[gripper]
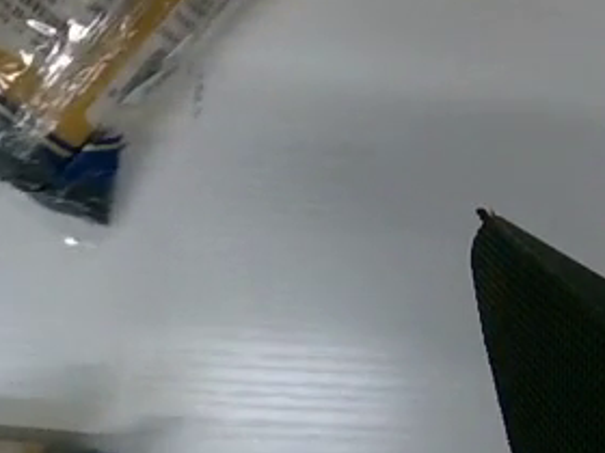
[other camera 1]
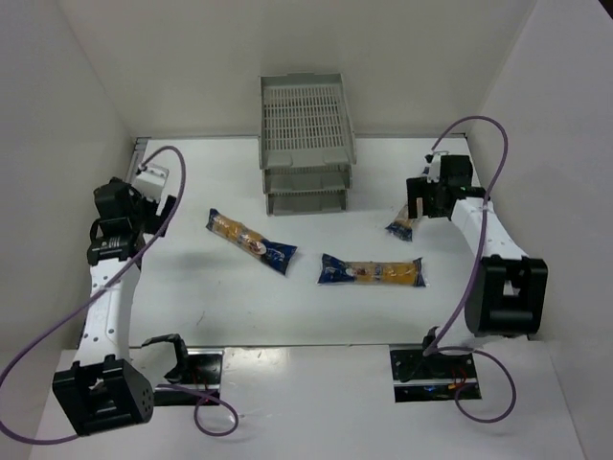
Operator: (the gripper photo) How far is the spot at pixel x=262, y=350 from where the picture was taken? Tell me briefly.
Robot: It's about 29.7 centimeters away.
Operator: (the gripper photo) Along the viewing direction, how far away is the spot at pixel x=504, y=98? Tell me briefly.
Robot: The camera is 29.0 centimeters from the spot at pixel x=504, y=98.
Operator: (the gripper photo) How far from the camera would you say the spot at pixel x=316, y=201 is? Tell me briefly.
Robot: It's about 28.7 centimeters away.
